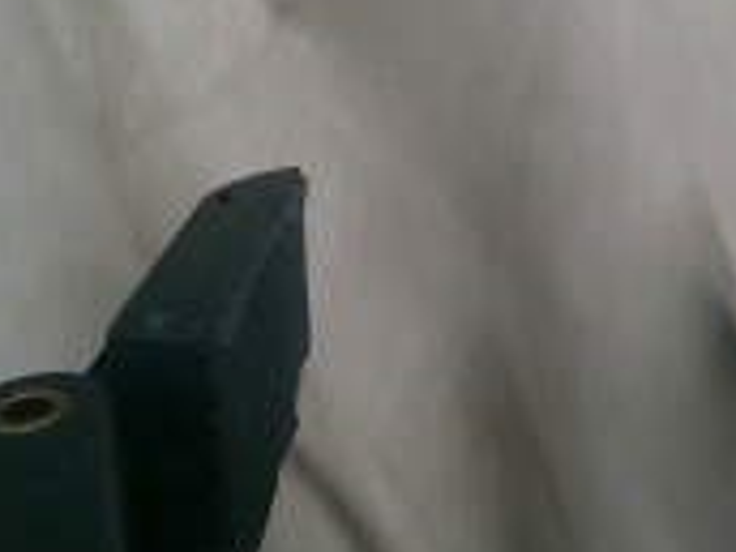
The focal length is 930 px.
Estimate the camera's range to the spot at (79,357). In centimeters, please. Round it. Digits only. 12
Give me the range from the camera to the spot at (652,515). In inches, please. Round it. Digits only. 4
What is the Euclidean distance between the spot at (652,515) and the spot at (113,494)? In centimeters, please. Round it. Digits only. 6
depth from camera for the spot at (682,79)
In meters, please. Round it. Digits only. 0.15
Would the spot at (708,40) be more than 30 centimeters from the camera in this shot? no
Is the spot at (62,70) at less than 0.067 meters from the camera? no
